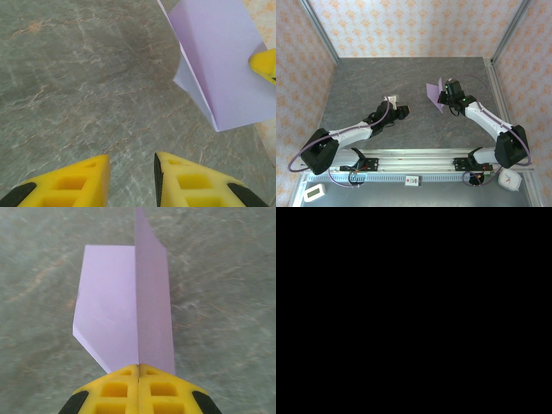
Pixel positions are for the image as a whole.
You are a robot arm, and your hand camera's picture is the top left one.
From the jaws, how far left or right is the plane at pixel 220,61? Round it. About 11 cm to the right, I think.
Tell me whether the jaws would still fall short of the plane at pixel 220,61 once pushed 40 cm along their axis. no
